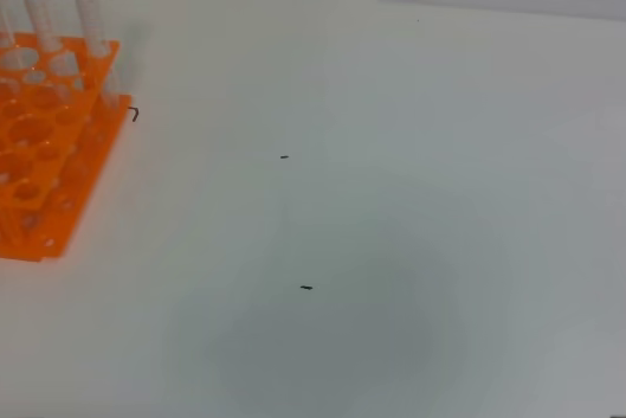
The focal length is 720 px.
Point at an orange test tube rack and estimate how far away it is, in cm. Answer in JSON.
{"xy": [19, 136], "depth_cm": 48.4}
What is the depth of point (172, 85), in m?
0.607
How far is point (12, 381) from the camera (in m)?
0.425
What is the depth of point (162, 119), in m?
0.580
